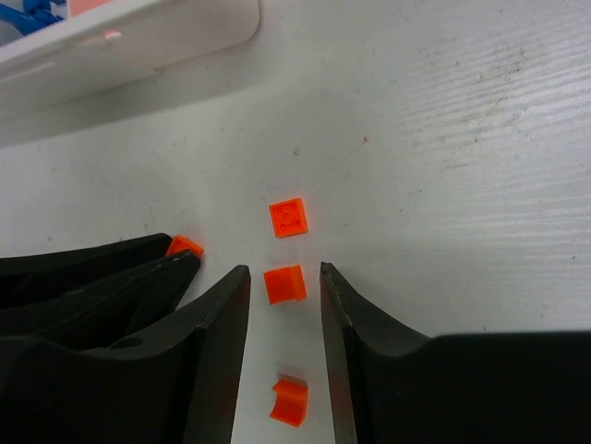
moving the gripper 6 centimetres forward: do the fingertips end up past the orange square plate at (289, 218)? Format: JSON
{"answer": true}
If the gripper's fingertips can go 5 centimetres, is the orange lego at (284, 284) close enough to reach in a straight line? Format: JSON
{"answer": true}
